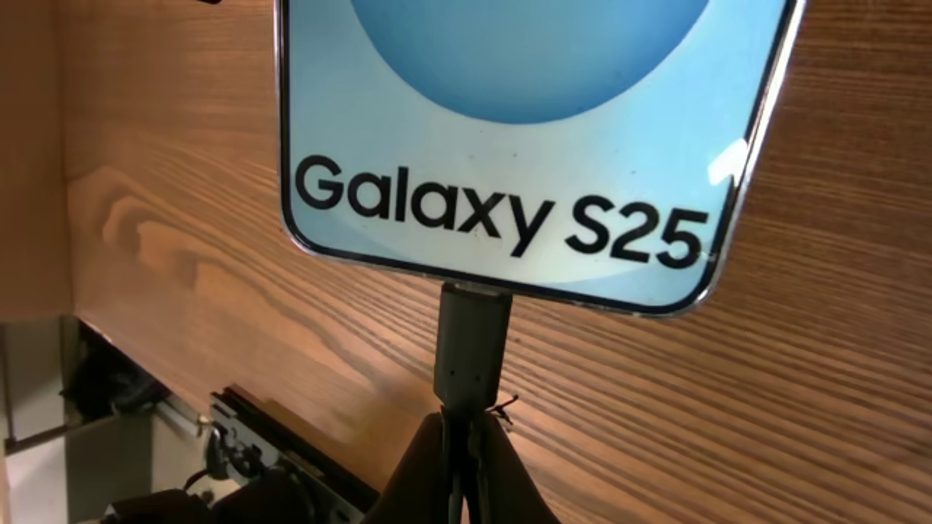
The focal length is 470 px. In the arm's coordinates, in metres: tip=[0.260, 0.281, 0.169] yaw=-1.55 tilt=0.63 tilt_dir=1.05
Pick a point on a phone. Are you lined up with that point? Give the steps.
Phone: pixel (526, 118)
Spot straight below the gripper: (645, 293)
Error right in the image ≈ 0.020 m, ignoring height (the point only appears left of the landing spot because of the viewpoint)
Error up in the image ≈ 0.058 m
Image right, in the arm's axes = (cos(yaw), sin(yaw)) = (cos(-1.55), sin(-1.55)) = (0.021, -1.000)
Image up, in the arm's axes = (-sin(yaw), cos(yaw)) = (1.000, 0.021)
Move = error right × image right + error up × image up = 0.020 × (0.021, -1.000) + 0.058 × (1.000, 0.021) = (0.058, -0.019) m
New position = tip + move = (0.260, 0.281) + (0.058, -0.019) = (0.318, 0.262) m
Length of the move = √(0.058² + (-0.019)²) = 0.061 m
Lined up (within 0.02 m)? 0.061 ≥ 0.02, so no
